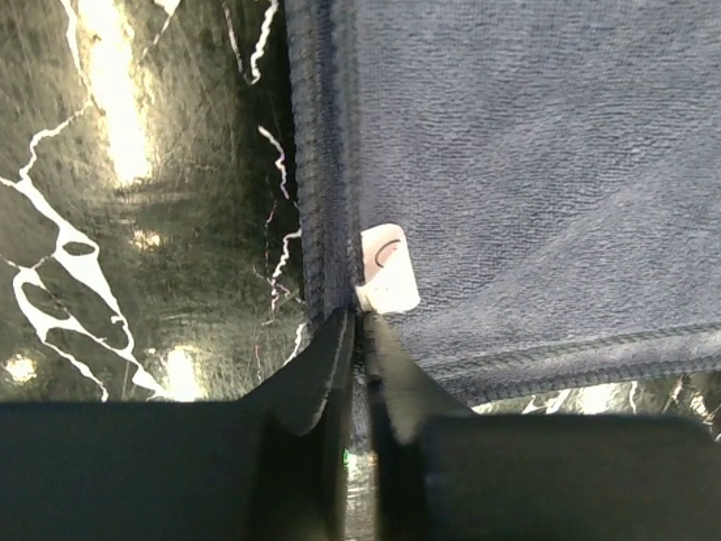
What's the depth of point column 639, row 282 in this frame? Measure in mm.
~164 mm.
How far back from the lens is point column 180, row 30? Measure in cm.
~10.6 cm.
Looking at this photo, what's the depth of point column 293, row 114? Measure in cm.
~12.0 cm.
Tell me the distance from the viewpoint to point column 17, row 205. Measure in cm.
~12.0 cm.
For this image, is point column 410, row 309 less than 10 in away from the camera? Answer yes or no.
Yes.
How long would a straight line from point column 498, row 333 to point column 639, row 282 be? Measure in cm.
~4.9 cm.
